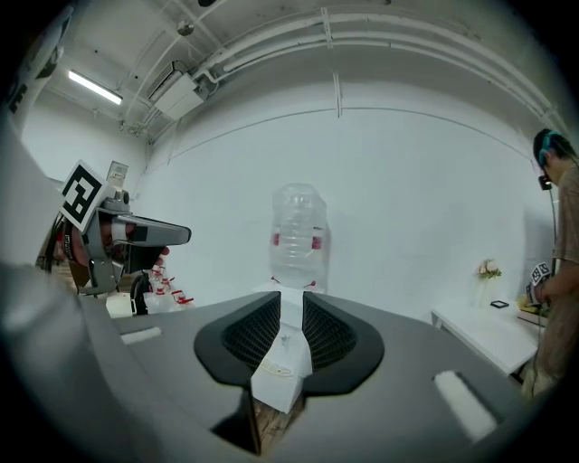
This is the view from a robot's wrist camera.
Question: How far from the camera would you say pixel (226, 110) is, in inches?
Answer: 53.9

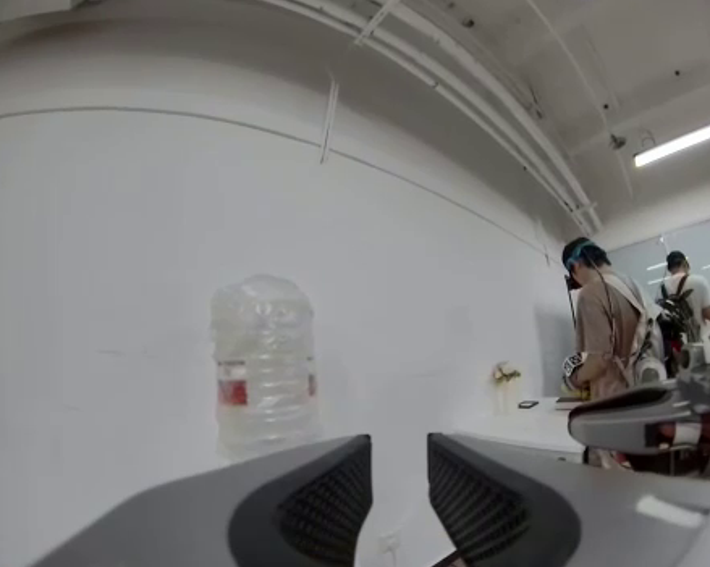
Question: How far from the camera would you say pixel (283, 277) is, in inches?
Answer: 34.8

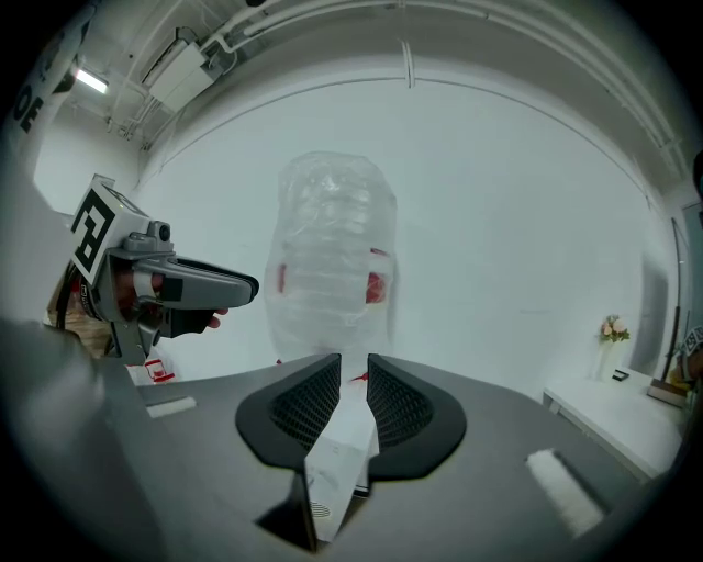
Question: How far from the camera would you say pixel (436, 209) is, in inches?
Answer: 18.8

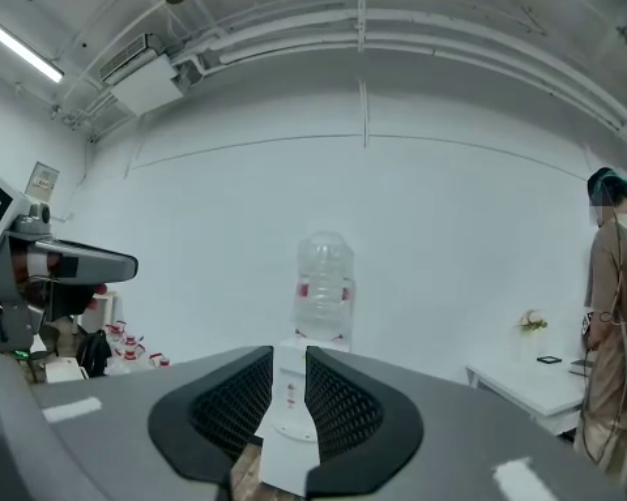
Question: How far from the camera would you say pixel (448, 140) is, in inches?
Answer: 45.7

